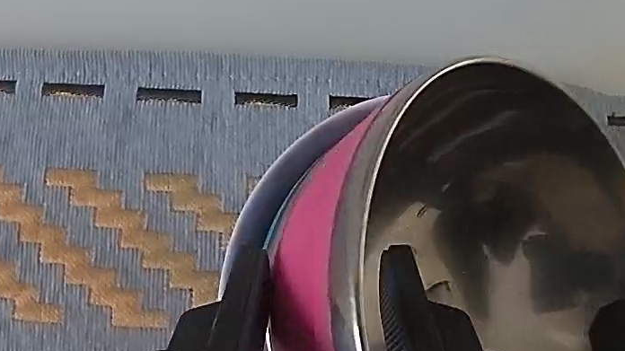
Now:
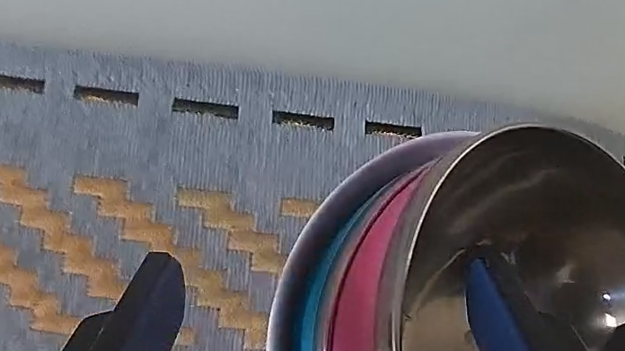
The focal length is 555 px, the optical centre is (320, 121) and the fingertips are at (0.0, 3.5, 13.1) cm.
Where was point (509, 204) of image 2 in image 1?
[469, 156]
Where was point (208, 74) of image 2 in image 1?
[168, 61]
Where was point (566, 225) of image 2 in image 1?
[534, 179]
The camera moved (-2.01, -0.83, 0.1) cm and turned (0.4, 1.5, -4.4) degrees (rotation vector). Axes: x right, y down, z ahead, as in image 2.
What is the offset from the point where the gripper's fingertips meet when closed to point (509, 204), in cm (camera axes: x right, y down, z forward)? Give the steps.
Same point in image 1: (469, 156)
Lens distortion: too large to triangulate
Depth by eye ~ 15.6 cm
Right of the camera ~ 5.6 cm
Down from the camera ~ 2.4 cm
Offset = (right, down, depth) - fingertips = (5.6, 2.4, 15.6) - (0.0, 3.5, 13.1) = (5.6, -1.1, 2.5) cm
Between the fingers? no
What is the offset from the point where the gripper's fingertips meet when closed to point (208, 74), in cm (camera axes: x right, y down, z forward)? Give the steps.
Same point in image 1: (168, 61)
Lens distortion: small
With the camera's turn undone = (168, 61) rotated by (-0.4, -1.5, 4.4) degrees = (157, 52)
Shift in x = 157 - 208 = -51 px
Pixels from centre = 157 - 320 = -163 px
Depth = (focal length * move right - pixels from centre * move ahead) / shift = (555 * (-2.01) - (-163) * 0.1) / (-51) = (-1115.55 - (-16.3)) / (-51) = -1099.25 / (-51) = 21.6 cm
Right of the camera = (x - centre x) * depth / focal length = (208 - 320) * 21.6 / 555 = -4.4 cm
Down from the camera = (y - centre y) * depth / focal length = (74 - 121) * 21.6 / 555 = -1.8 cm
Offset = (right, down, depth) - fingertips = (-4.4, -1.8, 21.6) - (0.0, 3.5, 13.1) = (-4.4, -5.3, 8.5) cm
Between the fingers? no
